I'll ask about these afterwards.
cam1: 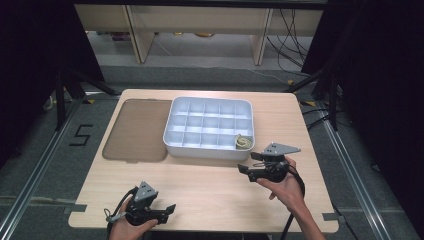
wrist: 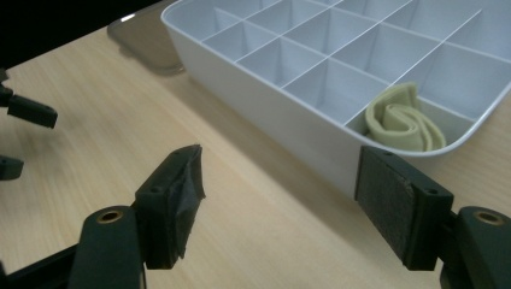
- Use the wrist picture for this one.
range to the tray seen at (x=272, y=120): 8.7 inches
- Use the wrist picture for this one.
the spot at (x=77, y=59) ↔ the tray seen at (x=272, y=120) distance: 14.4 inches
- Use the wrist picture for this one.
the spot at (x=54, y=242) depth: 8.5 inches
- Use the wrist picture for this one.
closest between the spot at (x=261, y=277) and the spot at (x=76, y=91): the spot at (x=261, y=277)
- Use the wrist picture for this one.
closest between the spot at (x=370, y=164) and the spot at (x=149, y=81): the spot at (x=370, y=164)
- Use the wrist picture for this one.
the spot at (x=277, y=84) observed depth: 11.9 inches
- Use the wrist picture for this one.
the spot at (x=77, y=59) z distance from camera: 16.0 inches
